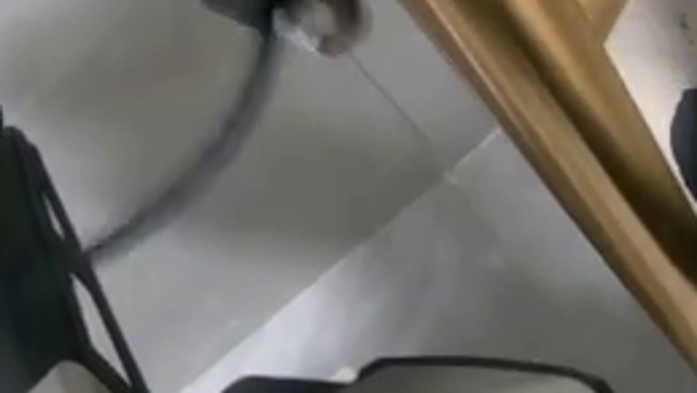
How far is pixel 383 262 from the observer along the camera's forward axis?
3.020 ft

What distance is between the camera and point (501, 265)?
0.841 metres

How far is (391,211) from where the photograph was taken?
936 millimetres

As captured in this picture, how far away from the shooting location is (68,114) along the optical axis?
70.9 centimetres

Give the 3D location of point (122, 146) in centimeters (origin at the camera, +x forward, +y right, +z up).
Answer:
(75.2, -19.7, 4.4)

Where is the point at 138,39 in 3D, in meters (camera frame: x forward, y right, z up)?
(0.680, -0.167, 0.125)

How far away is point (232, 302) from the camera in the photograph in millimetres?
959

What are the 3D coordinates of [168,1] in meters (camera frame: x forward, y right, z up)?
(0.667, -0.140, 0.152)

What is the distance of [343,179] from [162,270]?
8.06 inches

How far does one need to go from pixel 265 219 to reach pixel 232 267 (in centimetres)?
7.3

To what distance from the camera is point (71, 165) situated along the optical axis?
0.753 metres

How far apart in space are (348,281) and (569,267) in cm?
24.2

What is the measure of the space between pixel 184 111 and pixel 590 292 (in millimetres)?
386

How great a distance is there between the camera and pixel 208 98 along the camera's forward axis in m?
0.746

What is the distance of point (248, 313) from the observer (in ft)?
3.227

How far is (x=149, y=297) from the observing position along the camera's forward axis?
0.909m
